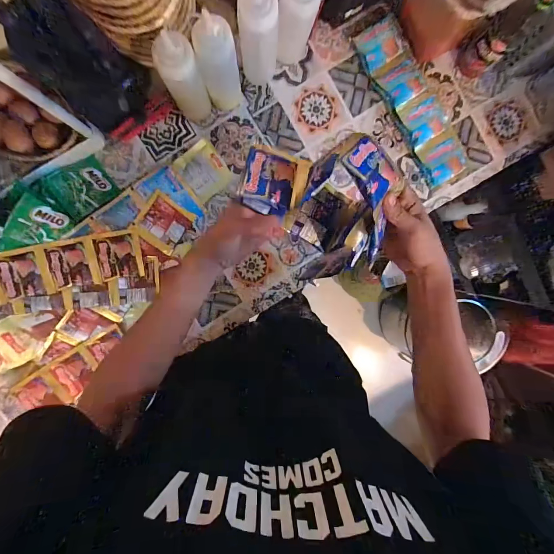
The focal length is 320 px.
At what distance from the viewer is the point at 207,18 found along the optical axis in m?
0.404

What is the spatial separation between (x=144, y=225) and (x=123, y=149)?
0.490 ft

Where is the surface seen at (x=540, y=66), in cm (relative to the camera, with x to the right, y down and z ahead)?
(45.7, -36.6, 56.8)

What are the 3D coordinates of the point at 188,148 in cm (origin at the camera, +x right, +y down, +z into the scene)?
(-16.5, -23.8, 58.7)

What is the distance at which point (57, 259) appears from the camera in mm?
546

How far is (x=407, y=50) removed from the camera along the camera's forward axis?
586 mm

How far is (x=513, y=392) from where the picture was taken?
1475 mm

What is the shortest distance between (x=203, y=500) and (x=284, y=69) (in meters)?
0.654

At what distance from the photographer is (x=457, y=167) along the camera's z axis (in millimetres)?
606

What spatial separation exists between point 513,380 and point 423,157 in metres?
1.372

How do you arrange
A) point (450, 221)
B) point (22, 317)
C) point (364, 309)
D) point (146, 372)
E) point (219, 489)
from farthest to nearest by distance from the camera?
1. point (364, 309)
2. point (450, 221)
3. point (22, 317)
4. point (146, 372)
5. point (219, 489)

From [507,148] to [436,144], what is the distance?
0.479 feet

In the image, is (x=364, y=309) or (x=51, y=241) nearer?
(x=51, y=241)

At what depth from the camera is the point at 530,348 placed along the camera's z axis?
1321 mm

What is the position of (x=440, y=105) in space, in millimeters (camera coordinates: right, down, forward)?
(301, -317, 601)

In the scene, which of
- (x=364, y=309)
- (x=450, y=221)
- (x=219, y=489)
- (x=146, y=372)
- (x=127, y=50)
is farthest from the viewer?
(x=364, y=309)

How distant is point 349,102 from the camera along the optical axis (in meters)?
0.600

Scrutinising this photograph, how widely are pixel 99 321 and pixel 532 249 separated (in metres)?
0.947

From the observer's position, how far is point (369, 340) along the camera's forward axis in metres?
1.564

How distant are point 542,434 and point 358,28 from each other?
5.582 feet

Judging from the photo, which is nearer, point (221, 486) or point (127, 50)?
point (221, 486)

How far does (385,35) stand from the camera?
577mm

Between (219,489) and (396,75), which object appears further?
(396,75)
